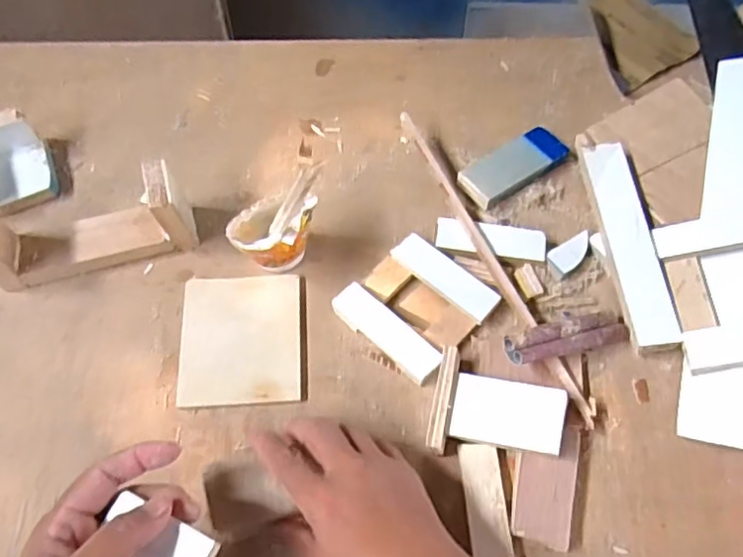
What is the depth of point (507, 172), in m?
0.509
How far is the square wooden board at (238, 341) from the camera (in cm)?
46.2
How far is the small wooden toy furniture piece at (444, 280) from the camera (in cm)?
46.8
